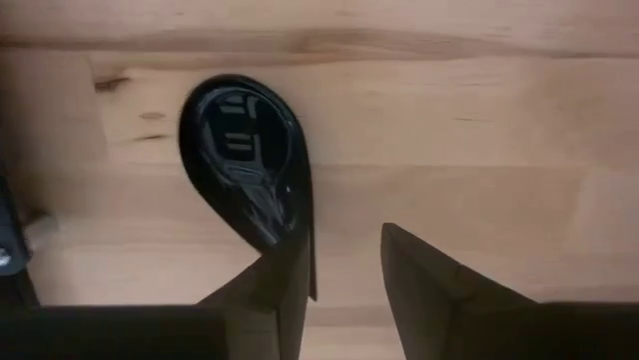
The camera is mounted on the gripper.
the spot at pixel [541, 141] distance from lens (meters) = 0.143
camera depth of the spot at pixel [402, 110] (meters) = 0.137
depth order the spot at pixel [340, 256] vs the spot at pixel [91, 110] - farther = spot at pixel [340, 256]
depth of the spot at pixel [146, 169] (meters) = 0.142
measured depth of the spot at pixel [63, 293] (meters) = 0.162
sensor-to-spot at pixel [447, 64] distance (meters) = 0.131
the spot at pixel [402, 110] to the spot at pixel [541, 141] dist (meters) = 0.066
direct distance the spot at pixel [340, 256]–the spot at pixel [146, 169] (meters) = 0.099
